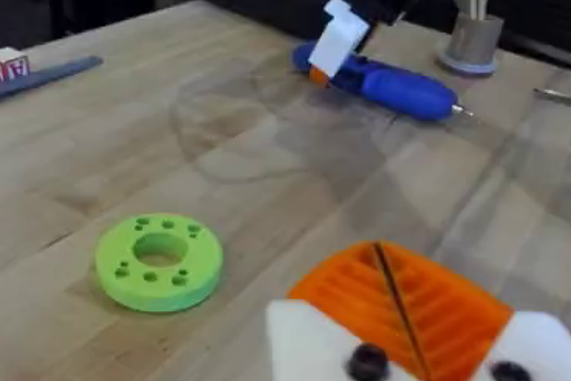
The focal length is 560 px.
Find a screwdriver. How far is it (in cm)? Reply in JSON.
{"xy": [410, 93], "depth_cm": 62.4}
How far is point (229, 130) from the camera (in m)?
0.583
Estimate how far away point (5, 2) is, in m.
3.399
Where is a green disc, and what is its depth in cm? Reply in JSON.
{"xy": [160, 251], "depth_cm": 41.8}
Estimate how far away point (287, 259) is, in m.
0.431
